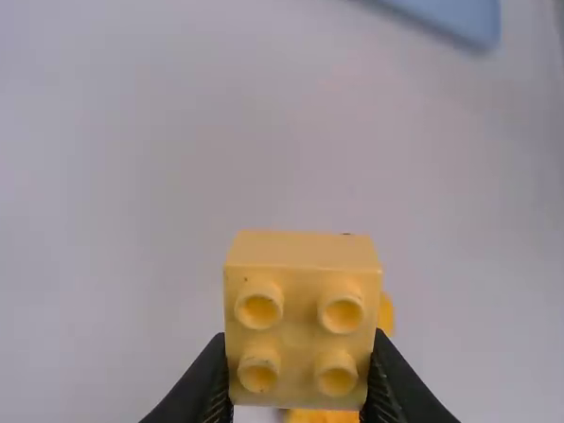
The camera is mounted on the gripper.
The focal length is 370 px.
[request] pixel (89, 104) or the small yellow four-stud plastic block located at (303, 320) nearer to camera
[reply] small yellow four-stud plastic block located at (303, 320)
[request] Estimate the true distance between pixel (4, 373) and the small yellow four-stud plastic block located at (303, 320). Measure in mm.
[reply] 202
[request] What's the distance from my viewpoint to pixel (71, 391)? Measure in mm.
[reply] 200
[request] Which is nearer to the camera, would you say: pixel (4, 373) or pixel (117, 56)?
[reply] pixel (4, 373)
